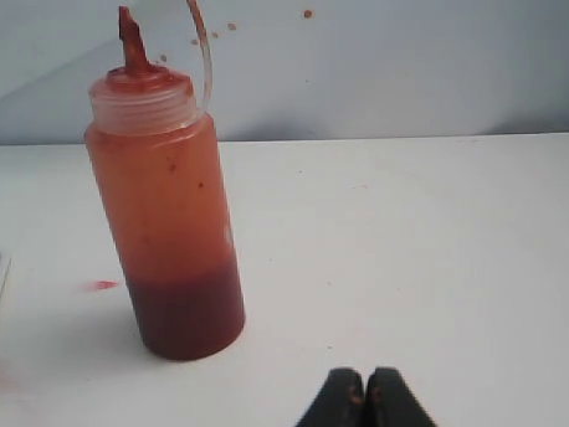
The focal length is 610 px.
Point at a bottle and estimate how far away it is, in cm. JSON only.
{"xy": [149, 139], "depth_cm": 31.9}
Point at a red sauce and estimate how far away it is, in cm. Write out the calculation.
Position in the image: (188, 319)
Endpoints: (138, 323), (241, 301)
Span in the image = √((241 − 138)² + (323 − 301)²) = 105 px
True span ≈ 6.6 cm
Distance from the camera = focal length × true span / span in the image = 610 × 6.6 / 105 = 38.3 cm
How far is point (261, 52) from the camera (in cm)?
66.5
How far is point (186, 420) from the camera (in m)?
0.355
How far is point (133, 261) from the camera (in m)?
0.359
